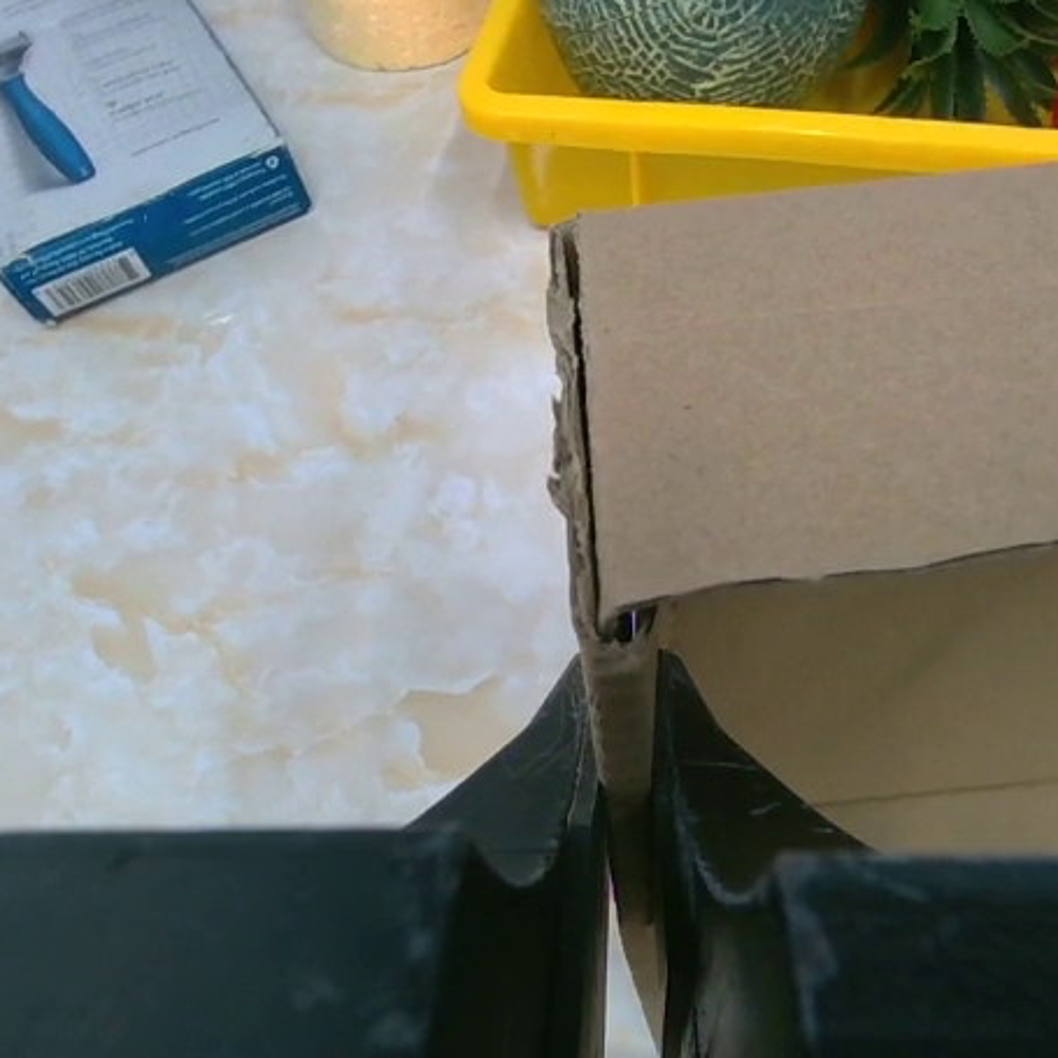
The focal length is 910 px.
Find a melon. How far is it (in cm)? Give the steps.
Position in the image: (710, 52)
Edges: (559, 53), (847, 53)
Apparent size = 847 - 559 = 288 px
Physical size: about 10.2 cm
Distance from the camera = focal length * physical size / apparent size = 910 * 10.2 / 288 = 32.2 cm
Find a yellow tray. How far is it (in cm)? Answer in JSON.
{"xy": [584, 152], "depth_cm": 30.9}
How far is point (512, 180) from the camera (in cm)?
37.1
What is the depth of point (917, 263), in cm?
10.2
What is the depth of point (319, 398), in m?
0.32
